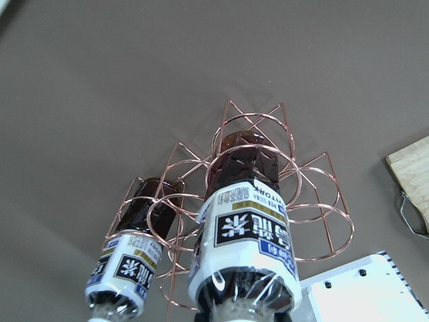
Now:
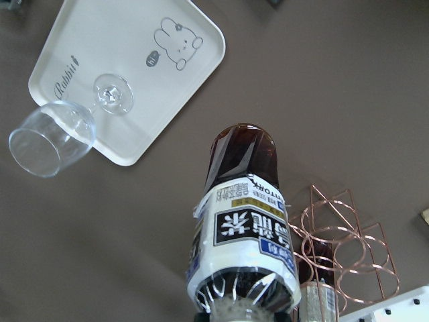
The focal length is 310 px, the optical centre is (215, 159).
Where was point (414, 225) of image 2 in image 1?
[375, 173]
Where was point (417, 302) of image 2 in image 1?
[363, 274]
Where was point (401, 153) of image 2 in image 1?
[375, 59]
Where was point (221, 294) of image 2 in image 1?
moved
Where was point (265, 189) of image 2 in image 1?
moved
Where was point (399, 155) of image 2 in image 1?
[372, 63]
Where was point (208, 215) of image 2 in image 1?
moved
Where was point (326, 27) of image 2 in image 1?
out of view
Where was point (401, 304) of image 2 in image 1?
[345, 275]
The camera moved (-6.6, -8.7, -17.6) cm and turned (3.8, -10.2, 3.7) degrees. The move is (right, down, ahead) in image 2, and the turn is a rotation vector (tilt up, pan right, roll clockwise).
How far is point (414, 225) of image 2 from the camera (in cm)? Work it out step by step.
Same point in image 1: (375, 173)
Lens distortion: small
Without the rotation = (375, 173) rotated by (-3.8, 10.2, -3.7) degrees = (455, 183)
Parallax in y = 183 - 225 = -42 px
Pixels from centre = 183 - 159 = 24 px
Depth = (focal length · move down - pixels from centre · move ahead) / parallax = (310 · (-8.7) - 24 · (-17.6)) / (-42) = (-2697 - (-422.4)) / (-42) = -2274.6 / (-42) = 54.2 cm
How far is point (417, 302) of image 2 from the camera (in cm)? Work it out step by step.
Same point in image 1: (363, 274)
Lens distortion: small
Without the rotation = (363, 274) rotated by (-3.8, 10.2, -3.7) degrees = (453, 300)
Parallax in x = 453 - 417 = 36 px
Pixels from centre = 453 - 215 = 238 px
Depth = (focal length · move right - pixels from centre · move ahead) / parallax = (310 · (-6.6) - 238 · (-17.6)) / 36 = (-2046 - (-4188.8)) / 36 = 2142.8 / 36 = 59.5 cm
